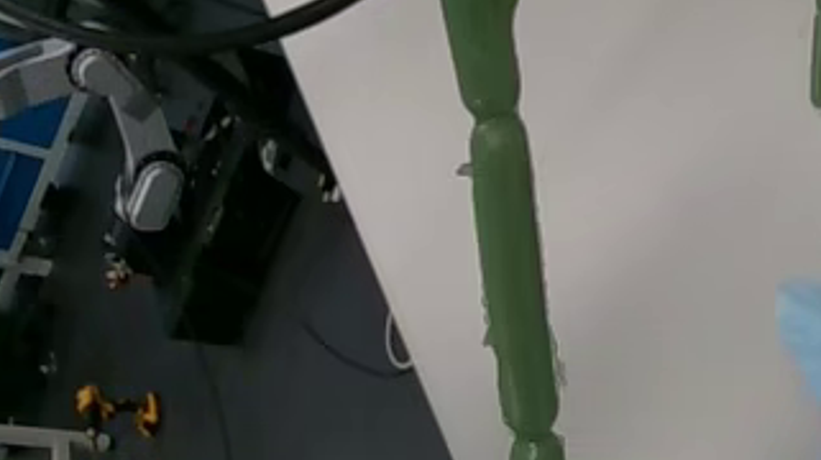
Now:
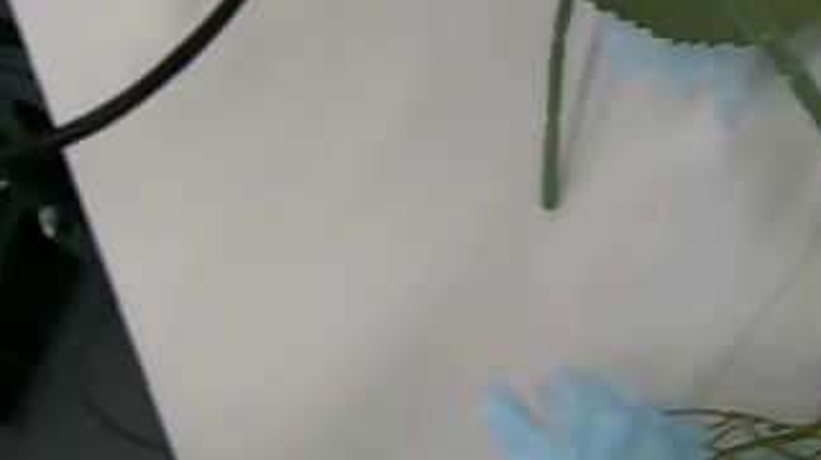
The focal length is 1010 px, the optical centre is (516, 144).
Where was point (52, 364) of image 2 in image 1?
[274, 290]
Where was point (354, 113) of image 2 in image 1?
[591, 18]
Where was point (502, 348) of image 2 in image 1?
[766, 256]
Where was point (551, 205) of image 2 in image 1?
out of view
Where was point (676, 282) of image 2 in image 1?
out of view
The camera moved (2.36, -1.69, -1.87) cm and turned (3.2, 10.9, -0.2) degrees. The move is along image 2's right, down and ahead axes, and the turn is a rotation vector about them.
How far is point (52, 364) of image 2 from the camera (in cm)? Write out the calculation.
Match in image 1: (274, 290)
Lens distortion: small
Without the rotation = (274, 290) rotated by (-3.2, -10.9, 0.2) degrees = (54, 359)
Parallax in y = 359 - 364 = -5 px, too small to triangulate
Depth: about 233.2 cm
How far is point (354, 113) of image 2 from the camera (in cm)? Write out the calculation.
Match in image 1: (591, 18)
Lens distortion: small
Without the rotation = (591, 18) rotated by (-3.2, -10.9, 0.2) degrees = (399, 75)
Parallax in x = 399 - 354 = 45 px
Pixels from centre = 399 - 516 = -117 px
Depth = (focal length * move right - pixels from centre * move ahead) / parallax = (1010 * 2.36 - (-117) * (-1.87)) / 45 = (2383.6 - 218.79) / 45 = 2164.81 / 45 = 48.1 cm
